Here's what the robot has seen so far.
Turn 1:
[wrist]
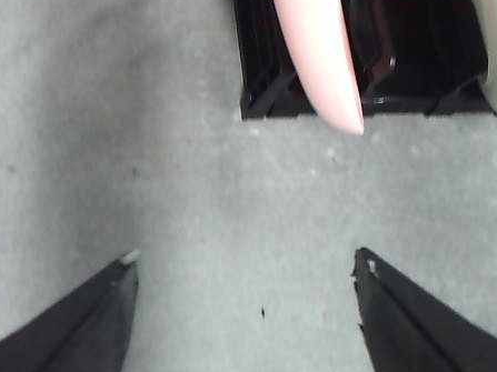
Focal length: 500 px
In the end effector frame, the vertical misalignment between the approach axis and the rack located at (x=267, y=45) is 1.9 cm up.
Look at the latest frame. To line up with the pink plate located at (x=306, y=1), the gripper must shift right.
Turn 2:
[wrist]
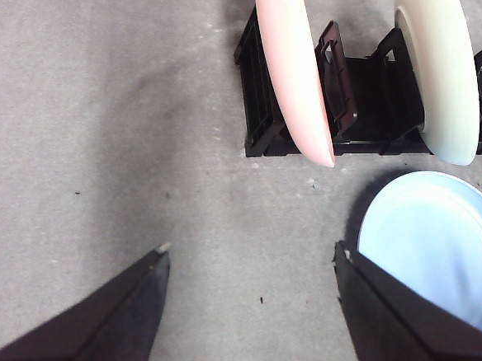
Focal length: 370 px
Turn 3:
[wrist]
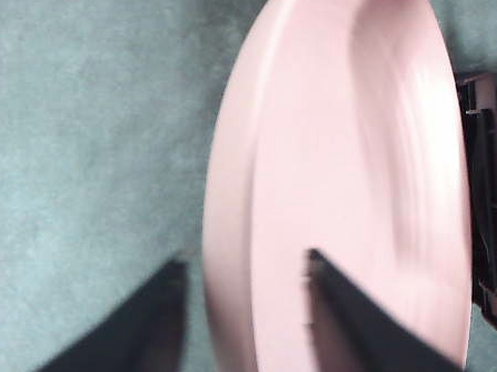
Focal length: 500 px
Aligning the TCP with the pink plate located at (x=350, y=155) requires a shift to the right.
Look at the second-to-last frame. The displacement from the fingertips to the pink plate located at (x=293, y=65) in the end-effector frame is 2.5 cm to the right, 4.6 cm up and 14.3 cm forward.
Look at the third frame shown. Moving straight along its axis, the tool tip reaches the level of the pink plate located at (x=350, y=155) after 9.5 cm.
